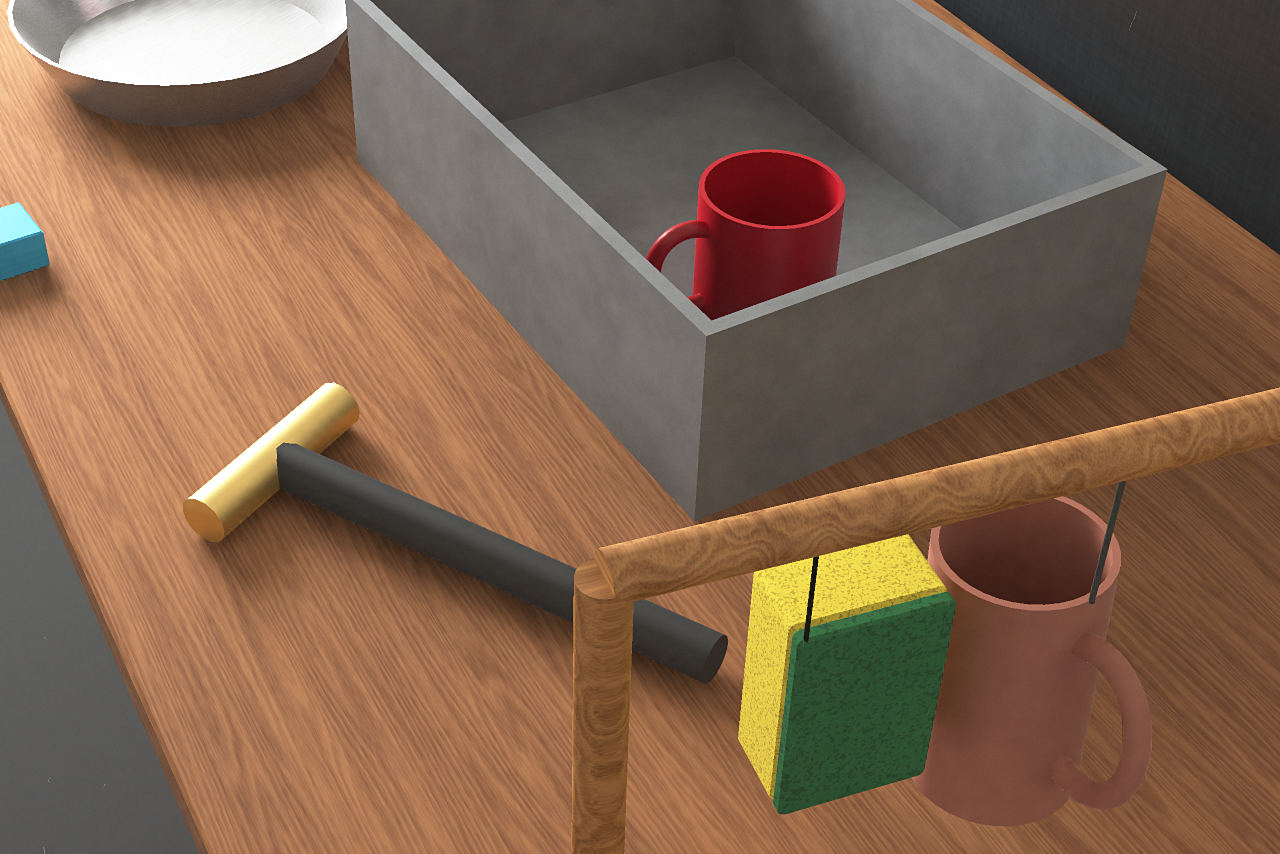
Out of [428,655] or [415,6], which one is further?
[415,6]

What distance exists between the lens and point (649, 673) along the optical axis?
888 millimetres

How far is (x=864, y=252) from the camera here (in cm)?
115.6

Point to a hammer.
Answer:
(420, 527)

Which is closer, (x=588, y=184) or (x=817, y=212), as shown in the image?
(x=817, y=212)

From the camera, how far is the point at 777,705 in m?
0.638

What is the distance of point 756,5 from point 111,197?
17.79 inches

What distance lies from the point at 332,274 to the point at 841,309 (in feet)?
1.130

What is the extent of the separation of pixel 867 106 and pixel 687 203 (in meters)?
0.139

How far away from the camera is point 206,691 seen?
0.871 meters

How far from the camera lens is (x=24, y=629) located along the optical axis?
196.9 cm

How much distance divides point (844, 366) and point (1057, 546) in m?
0.275

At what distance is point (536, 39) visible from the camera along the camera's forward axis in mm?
1237

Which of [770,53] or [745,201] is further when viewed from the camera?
[770,53]

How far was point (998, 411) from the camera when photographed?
104.6 cm

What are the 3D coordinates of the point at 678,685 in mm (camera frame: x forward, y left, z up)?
(883, -18, -121)

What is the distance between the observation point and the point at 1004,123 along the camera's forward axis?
1110 mm

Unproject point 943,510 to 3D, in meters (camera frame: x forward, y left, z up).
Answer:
(0.578, -0.093, -0.026)
